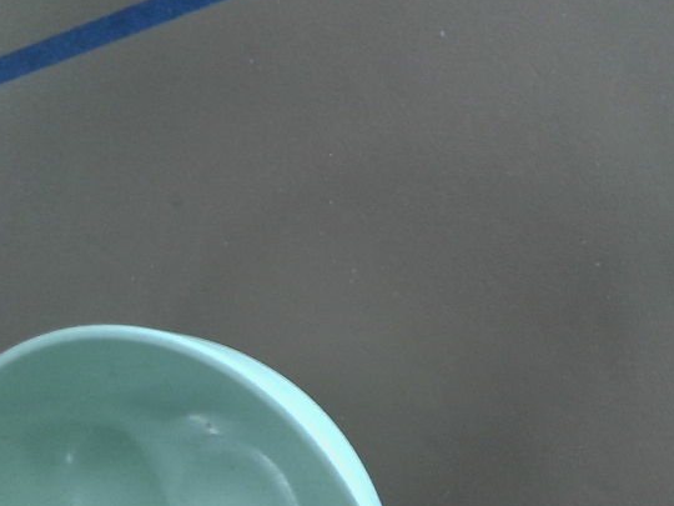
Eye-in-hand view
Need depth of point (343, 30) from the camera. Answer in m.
0.189 m
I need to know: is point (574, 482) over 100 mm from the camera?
Yep
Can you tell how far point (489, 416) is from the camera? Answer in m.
0.177 m
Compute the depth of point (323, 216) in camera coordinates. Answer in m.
0.189 m
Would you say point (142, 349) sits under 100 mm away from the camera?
Nope
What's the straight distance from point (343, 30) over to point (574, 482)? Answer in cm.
15.8 cm
